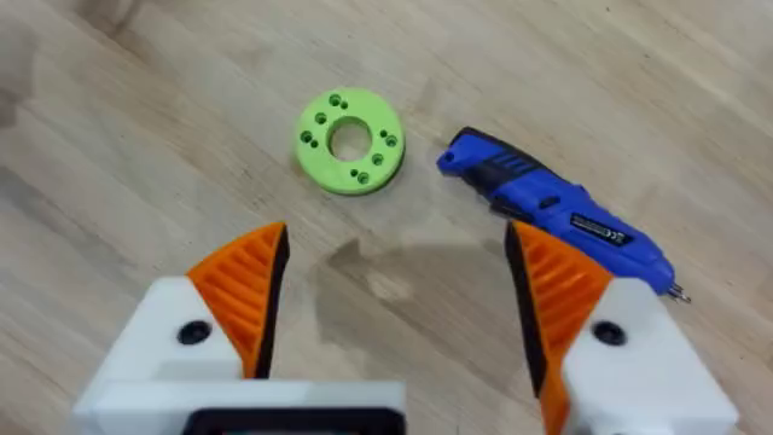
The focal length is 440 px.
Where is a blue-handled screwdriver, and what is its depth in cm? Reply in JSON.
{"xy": [556, 216], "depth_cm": 33.7}
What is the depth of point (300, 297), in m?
0.369
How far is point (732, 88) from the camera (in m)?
0.392
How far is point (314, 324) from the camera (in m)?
0.367
